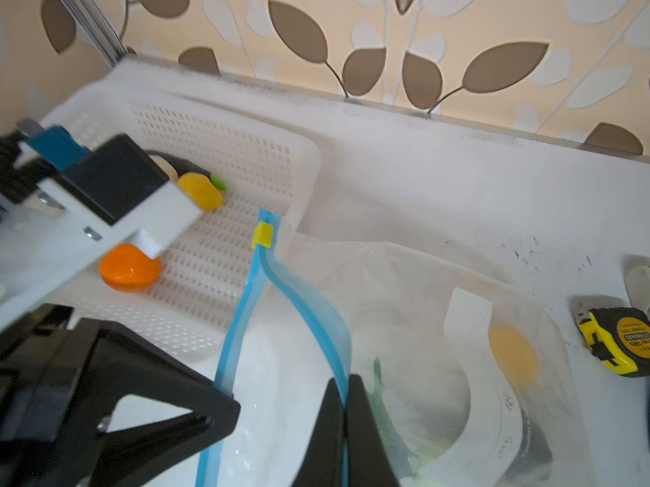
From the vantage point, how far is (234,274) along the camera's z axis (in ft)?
1.236

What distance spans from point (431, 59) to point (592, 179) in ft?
1.032

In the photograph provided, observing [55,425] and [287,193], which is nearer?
[55,425]

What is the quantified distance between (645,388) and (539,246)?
0.181 metres

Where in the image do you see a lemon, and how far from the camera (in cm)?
[200,192], 38.1 cm

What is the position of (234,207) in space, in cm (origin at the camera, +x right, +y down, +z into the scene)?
(-13.3, -5.0, 41.8)

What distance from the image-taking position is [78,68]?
1.900 feet

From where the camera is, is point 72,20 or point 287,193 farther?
point 72,20

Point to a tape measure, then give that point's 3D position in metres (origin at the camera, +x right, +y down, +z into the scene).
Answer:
[624,339], at (0.330, 0.099, 0.280)

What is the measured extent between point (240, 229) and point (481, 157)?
1.307 ft

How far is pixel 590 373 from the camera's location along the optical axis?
30.0cm

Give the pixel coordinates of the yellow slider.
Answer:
(262, 235)

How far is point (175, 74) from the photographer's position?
0.568 meters

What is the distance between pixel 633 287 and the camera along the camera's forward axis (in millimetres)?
325

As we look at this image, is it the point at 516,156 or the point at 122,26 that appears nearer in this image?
the point at 516,156

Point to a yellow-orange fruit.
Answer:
[512, 358]

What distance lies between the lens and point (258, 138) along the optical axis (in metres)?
0.349

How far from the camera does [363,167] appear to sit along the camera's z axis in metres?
0.439

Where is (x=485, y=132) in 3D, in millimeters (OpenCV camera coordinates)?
(281, -181, 454)

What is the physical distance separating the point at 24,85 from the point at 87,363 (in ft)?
2.190

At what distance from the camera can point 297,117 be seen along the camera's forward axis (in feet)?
1.615

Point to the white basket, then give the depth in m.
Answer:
(219, 139), 0.380 m

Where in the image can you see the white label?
(467, 321)
